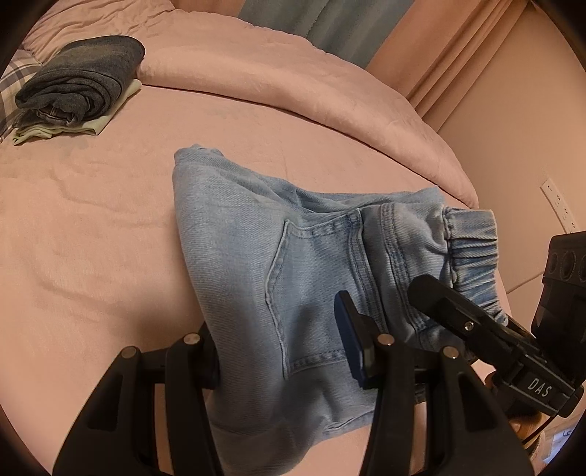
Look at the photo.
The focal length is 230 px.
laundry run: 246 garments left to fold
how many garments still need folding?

There are 246 garments left to fold.

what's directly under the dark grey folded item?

a light green cloth

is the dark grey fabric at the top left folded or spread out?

folded

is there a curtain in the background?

yes

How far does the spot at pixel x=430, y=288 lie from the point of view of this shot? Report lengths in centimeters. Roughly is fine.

The depth is 12 centimetres.

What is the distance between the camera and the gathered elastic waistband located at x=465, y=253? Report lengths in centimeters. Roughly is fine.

Somewhere near 13 centimetres.

